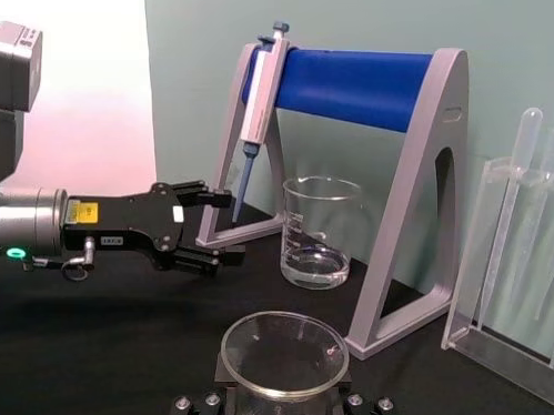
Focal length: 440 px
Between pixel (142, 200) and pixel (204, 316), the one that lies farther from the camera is pixel (204, 316).
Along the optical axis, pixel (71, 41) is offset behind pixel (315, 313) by 0.446 meters.
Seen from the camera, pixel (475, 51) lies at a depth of 0.438 meters.
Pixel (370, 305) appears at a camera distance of 0.401 meters.
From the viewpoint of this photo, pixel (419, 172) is 0.374 meters away.
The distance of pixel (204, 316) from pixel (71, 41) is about 0.751 meters.
